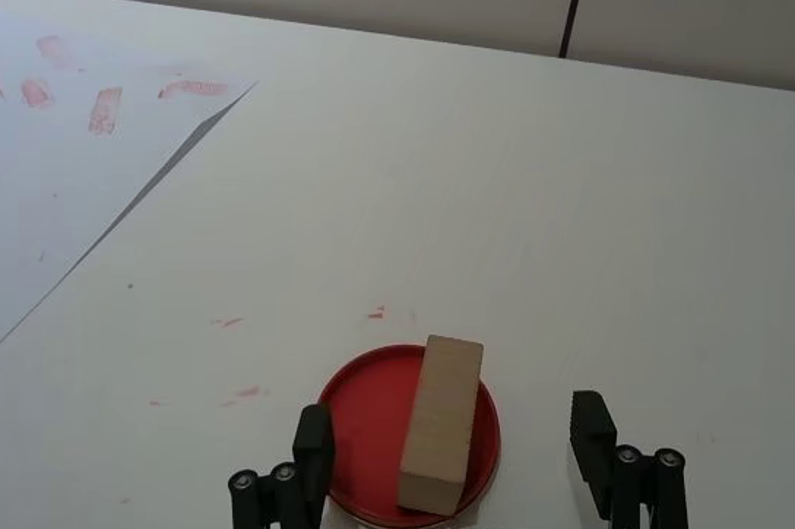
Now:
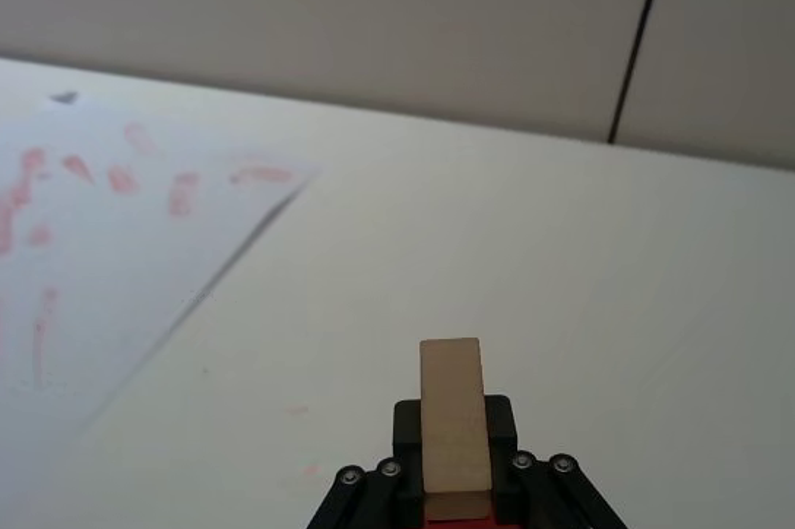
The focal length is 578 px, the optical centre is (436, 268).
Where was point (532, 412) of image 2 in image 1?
[472, 321]
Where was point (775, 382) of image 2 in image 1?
[718, 288]
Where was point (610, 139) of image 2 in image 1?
[561, 53]
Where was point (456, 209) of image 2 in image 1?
[399, 123]
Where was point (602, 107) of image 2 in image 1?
[554, 18]
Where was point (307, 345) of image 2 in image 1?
[238, 260]
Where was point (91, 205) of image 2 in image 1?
[2, 121]
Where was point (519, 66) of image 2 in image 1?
out of view
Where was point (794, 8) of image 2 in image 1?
out of view
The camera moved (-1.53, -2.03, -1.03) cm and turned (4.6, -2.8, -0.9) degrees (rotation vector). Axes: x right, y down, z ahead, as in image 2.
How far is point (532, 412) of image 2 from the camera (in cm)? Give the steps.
Same point in image 1: (472, 321)
Lens distortion: small
With the camera's turn undone = (472, 321) rotated by (-4.6, 2.8, 0.9) degrees = (500, 369)
Parallax in y = 369 - 412 = -43 px
Pixels from centre = 369 - 268 = 101 px
Depth = (focal length · move down - pixels from centre · move ahead) / parallax = (578 · (-2.03) - 101 · (-1.03)) / (-43) = (-1173.34 - (-104.03)) / (-43) = -1069.31 / (-43) = 24.9 cm
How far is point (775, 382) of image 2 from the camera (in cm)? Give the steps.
Same point in image 1: (718, 288)
Lens distortion: small
With the camera's turn undone = (718, 288) rotated by (-4.6, 2.8, 0.9) degrees = (755, 341)
Parallax in y = 341 - 382 = -41 px
Pixels from centre = 341 - 268 = 73 px
Depth = (focal length · move down - pixels from centre · move ahead) / parallax = (578 · (-2.03) - 73 · (-1.03)) / (-41) = (-1173.34 - (-75.19)) / (-41) = -1098.15 / (-41) = 26.8 cm
